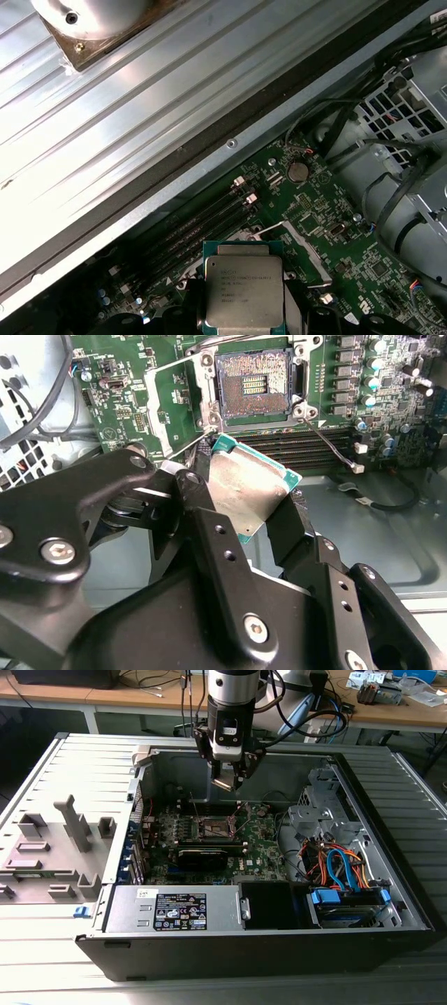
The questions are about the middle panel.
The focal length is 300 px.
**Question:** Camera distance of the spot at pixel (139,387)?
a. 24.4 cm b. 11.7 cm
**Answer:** a

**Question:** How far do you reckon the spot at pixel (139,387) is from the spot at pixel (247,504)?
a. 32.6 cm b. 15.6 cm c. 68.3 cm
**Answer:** b

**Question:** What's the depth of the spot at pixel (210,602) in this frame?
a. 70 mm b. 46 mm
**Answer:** a

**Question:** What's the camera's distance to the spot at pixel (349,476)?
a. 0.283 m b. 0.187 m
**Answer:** a

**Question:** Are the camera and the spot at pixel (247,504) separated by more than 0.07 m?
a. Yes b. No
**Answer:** a

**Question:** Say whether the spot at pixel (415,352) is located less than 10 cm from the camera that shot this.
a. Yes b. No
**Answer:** b

